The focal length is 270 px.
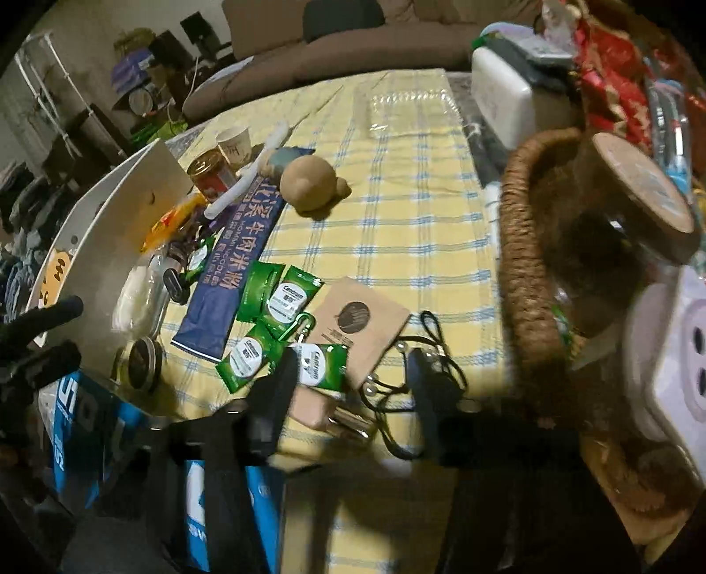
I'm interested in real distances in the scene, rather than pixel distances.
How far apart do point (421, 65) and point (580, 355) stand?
0.977m

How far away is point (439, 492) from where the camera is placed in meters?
0.120

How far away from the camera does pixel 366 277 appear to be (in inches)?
8.12

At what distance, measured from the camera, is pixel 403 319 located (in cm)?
17.9

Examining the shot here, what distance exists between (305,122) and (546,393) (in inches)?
16.91

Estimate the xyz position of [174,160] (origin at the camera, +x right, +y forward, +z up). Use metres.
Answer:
(-0.260, 0.310, 0.184)

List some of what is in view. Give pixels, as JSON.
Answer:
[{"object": "black cord", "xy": [441, 340]}]

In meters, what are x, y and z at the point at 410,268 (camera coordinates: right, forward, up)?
(0.044, 0.200, 0.013)

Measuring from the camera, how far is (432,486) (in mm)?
123

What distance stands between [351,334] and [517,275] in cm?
11.3

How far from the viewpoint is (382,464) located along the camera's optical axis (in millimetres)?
137

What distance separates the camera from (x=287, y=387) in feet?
0.306

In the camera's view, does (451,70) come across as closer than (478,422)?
No

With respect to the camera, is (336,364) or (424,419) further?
(336,364)

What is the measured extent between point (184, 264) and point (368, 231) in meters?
0.200

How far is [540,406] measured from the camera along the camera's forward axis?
80 millimetres

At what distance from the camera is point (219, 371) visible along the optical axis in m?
0.192

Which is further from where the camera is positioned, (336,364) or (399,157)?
(399,157)
